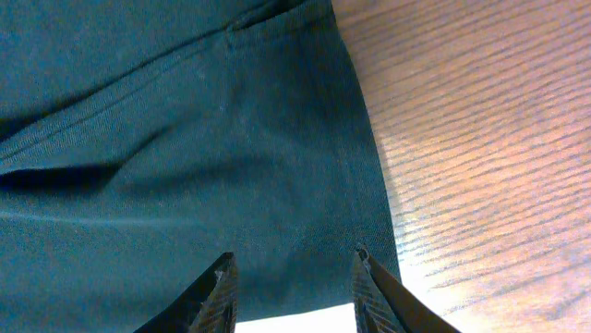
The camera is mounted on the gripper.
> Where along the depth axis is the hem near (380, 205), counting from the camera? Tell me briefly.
Maybe 15.6 cm.
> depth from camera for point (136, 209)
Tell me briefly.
Looks like 16.4 cm.
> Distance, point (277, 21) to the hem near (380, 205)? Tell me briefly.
Looks like 10.4 cm.
